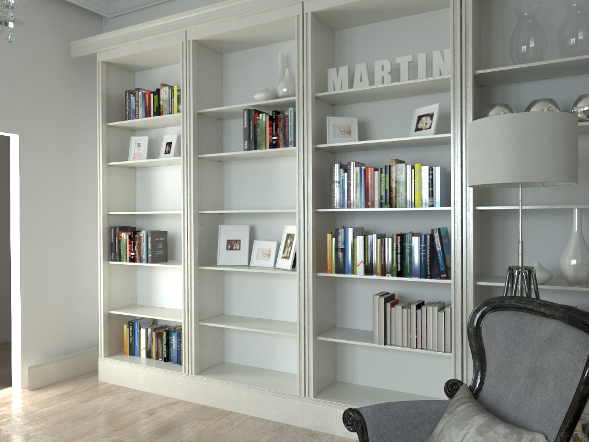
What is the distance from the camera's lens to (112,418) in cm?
342

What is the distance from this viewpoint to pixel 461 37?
9.08ft

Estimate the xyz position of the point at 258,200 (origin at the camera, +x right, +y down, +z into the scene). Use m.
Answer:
(-0.27, -0.15, 3.87)

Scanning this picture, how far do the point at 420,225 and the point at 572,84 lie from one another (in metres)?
1.15

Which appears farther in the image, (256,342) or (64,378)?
(64,378)

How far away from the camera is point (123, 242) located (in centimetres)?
417

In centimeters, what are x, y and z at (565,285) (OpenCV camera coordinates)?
(137, 33, 259)

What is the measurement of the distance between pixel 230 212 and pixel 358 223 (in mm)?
899

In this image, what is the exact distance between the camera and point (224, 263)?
12.3 ft

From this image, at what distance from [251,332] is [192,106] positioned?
1.74 metres

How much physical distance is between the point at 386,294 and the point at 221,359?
5.14 feet

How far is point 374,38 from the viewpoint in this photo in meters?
3.40

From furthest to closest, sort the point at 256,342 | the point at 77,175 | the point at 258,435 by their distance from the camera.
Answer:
1. the point at 77,175
2. the point at 256,342
3. the point at 258,435

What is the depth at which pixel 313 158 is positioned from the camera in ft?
10.6

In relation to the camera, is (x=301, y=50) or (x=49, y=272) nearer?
(x=301, y=50)

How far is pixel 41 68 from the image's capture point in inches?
164

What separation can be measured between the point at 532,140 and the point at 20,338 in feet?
12.8

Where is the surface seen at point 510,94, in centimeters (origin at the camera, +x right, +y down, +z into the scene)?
(126, -74, 298)

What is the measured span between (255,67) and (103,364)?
2.68 m

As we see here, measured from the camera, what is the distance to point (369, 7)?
3148 millimetres

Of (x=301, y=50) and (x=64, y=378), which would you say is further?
(x=64, y=378)

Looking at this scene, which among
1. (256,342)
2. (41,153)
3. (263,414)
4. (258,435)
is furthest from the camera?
(41,153)

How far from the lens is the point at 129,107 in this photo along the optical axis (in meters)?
4.26
